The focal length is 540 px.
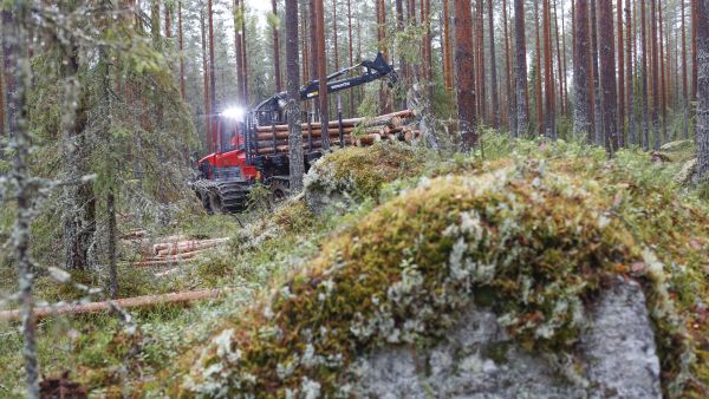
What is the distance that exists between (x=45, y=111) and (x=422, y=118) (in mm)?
5907

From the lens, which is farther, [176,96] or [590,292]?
[176,96]

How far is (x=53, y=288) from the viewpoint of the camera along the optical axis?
744 cm

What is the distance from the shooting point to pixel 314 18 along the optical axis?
2039 centimetres

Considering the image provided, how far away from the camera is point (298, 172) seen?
44.8ft

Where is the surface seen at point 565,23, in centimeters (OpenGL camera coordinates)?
(1895, 1587, -4875)

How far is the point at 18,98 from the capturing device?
8.38 feet

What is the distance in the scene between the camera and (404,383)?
3.12 metres

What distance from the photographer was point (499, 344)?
122 inches

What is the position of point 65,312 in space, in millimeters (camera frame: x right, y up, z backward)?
(-3056, -1194, -5738)

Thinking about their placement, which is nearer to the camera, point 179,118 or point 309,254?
point 309,254

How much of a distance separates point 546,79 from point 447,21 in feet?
25.0

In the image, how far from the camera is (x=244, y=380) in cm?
317

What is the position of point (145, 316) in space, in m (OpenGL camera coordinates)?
(-2.32, -1.31, -6.05)

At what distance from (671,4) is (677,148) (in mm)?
28510

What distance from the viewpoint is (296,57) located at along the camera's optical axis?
531 inches

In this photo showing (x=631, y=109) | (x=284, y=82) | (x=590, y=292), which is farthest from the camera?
(x=284, y=82)

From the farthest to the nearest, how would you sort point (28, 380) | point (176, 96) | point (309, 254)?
point (176, 96)
point (309, 254)
point (28, 380)

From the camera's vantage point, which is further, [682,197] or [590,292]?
[682,197]

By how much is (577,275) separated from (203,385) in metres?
2.27

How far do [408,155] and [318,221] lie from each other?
1.65 metres

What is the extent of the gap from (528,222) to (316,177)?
5168mm

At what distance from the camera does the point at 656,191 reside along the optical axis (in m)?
5.18
